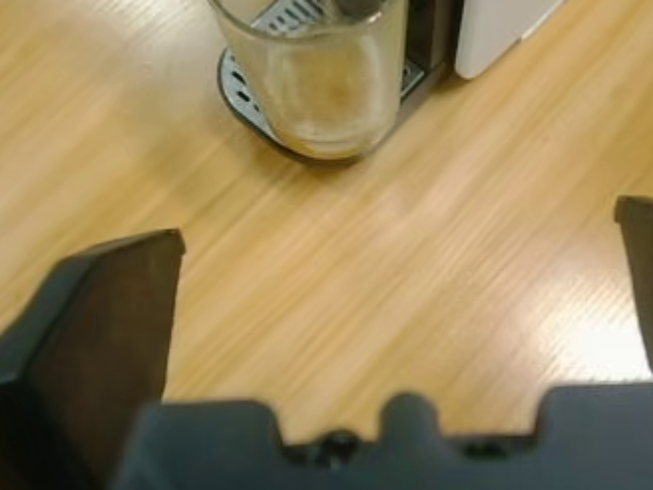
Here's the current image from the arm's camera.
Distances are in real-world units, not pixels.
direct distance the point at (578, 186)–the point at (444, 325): 9.7 cm
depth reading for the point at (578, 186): 27.9 cm
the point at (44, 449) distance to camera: 8.0 cm
